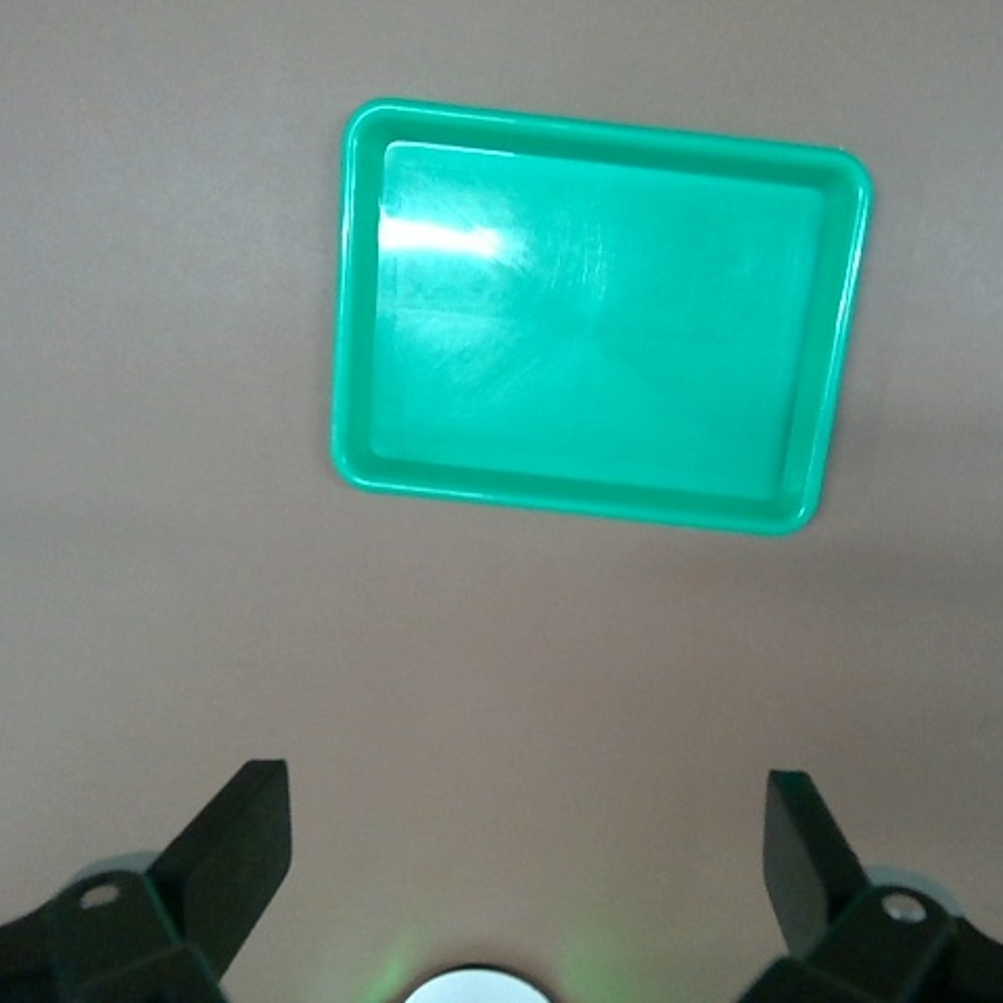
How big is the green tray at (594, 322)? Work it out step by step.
Real size ≈ 33.3 cm
Opposite edges: (341, 290), (844, 346)
Size in the image = √((844 - 341)² + (346 - 290)²) = 506 px
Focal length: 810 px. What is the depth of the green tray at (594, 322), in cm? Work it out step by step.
Distance = focal length × real size / size in the image = 810 × 33.3 / 506 = 53.3 cm
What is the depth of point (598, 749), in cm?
63.0
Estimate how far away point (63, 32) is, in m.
0.511
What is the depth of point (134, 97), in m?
0.520
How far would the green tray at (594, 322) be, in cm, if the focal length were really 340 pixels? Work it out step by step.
Distance = focal length × real size / size in the image = 340 × 33.3 / 506 = 22.4 cm
